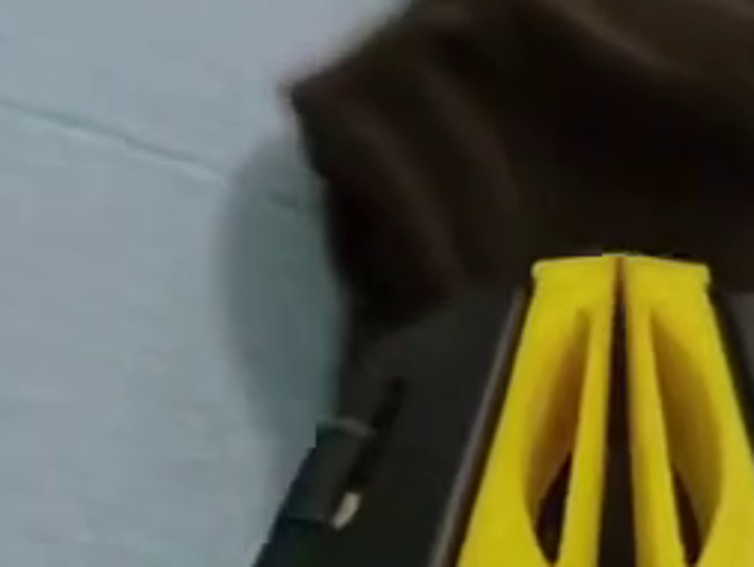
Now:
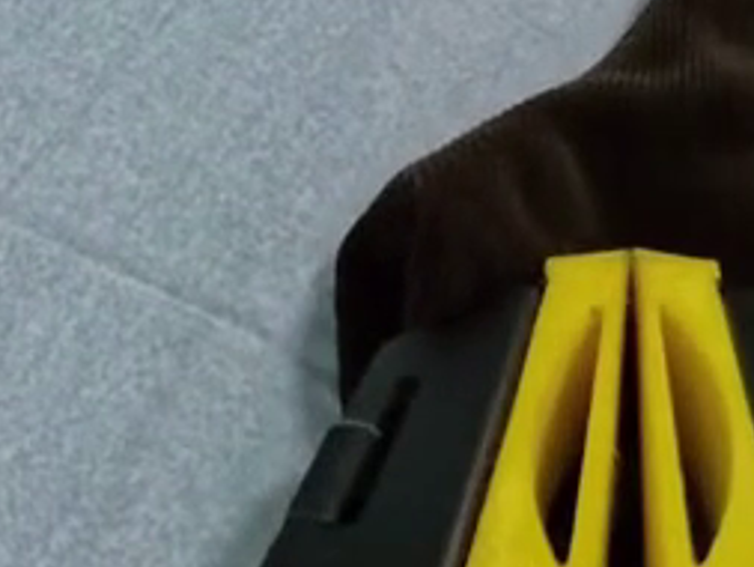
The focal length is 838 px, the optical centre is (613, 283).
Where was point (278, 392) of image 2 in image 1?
[187, 208]
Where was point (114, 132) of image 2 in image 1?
[76, 82]
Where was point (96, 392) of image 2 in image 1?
[78, 219]
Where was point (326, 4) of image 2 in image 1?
out of view
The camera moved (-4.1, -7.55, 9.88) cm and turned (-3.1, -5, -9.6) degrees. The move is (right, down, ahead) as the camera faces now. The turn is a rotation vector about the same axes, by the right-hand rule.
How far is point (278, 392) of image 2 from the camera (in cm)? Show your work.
Same point in image 1: (187, 208)
Lens distortion: too large to triangulate
Depth ~ 14.7 cm
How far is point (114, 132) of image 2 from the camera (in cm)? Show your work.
Same point in image 1: (76, 82)
Lens distortion: too large to triangulate
Depth ~ 14.9 cm
